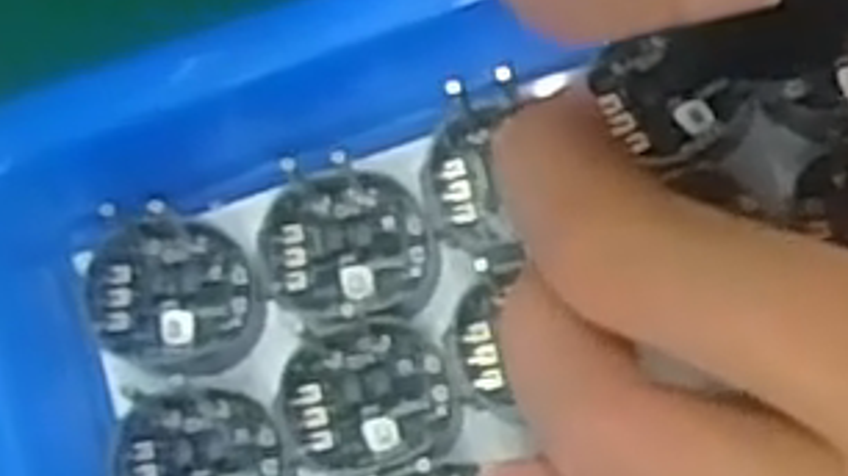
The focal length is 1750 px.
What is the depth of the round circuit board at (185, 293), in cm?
28.9
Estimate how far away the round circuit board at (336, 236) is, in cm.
28.7
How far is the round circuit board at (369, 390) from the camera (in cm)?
28.3
